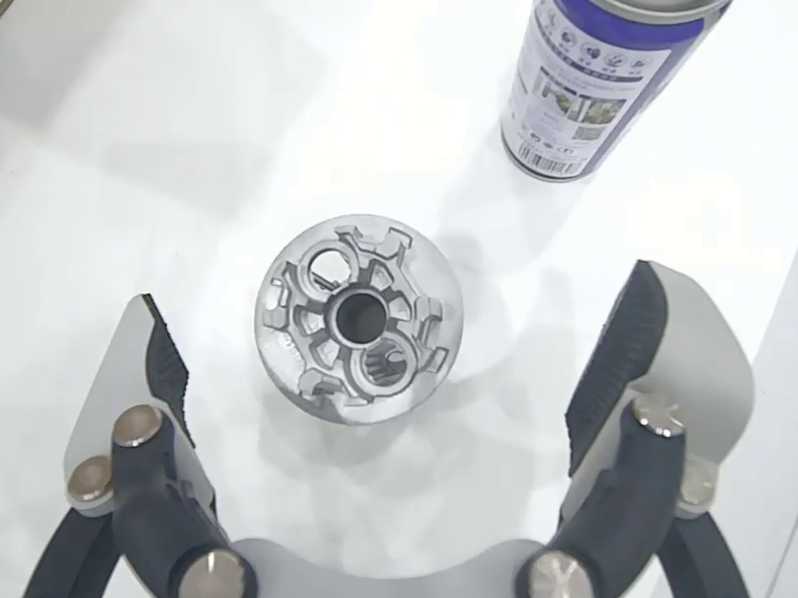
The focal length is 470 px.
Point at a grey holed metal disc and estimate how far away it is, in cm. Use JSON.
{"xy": [360, 302], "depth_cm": 11.7}
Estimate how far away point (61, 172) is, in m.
0.205
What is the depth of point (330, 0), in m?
0.212
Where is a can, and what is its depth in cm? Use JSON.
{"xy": [619, 12], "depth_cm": 9.9}
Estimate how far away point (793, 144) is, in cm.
18.3
